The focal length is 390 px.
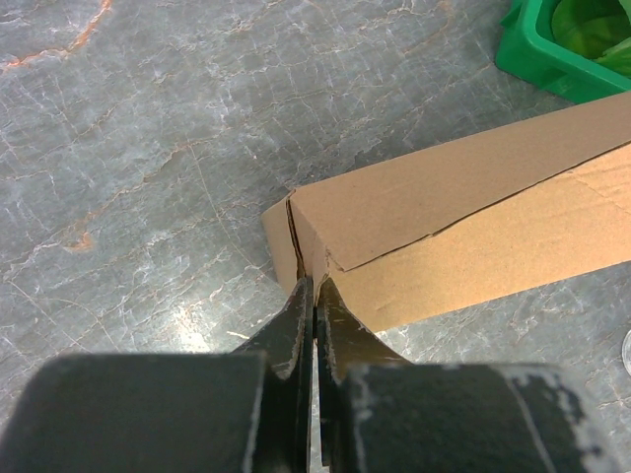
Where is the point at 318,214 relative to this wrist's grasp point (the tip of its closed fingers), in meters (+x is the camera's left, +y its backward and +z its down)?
(-0.001, -0.003, -0.028)

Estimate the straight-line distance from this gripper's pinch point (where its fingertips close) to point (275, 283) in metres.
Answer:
0.184

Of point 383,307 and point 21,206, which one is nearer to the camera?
point 383,307

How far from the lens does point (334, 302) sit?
0.383 feet

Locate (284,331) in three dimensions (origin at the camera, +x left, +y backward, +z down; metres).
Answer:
(0.009, -0.092, 0.023)

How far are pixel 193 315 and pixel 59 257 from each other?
112 mm

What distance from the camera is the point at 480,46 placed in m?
0.374

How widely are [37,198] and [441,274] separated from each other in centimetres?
30.6

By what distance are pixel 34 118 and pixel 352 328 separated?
0.330 meters

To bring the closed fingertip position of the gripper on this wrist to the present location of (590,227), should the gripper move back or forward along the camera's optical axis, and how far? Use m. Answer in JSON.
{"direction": "forward", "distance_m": 0.020}

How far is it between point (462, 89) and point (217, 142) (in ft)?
0.773

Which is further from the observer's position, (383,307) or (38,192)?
(38,192)

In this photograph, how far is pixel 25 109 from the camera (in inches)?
11.72

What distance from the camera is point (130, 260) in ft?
1.010

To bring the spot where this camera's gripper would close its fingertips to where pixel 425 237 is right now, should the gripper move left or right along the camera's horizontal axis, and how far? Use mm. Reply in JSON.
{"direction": "right", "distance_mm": 40}

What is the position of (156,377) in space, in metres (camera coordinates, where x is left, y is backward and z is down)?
(0.014, -0.033, 0.012)

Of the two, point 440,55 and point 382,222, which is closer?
point 382,222

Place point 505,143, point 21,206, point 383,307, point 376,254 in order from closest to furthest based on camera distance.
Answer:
point 376,254, point 383,307, point 505,143, point 21,206

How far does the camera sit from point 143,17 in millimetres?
316

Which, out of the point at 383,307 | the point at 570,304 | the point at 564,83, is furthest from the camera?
the point at 570,304

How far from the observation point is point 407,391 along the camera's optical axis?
0.105 ft

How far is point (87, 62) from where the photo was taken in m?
0.307

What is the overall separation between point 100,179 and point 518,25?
1.196ft

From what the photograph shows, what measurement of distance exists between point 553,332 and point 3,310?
0.479m

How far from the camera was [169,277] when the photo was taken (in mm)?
313

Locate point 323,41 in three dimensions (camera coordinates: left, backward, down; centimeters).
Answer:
(-0.2, -34.4, -17.5)

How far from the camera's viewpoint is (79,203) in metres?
0.303
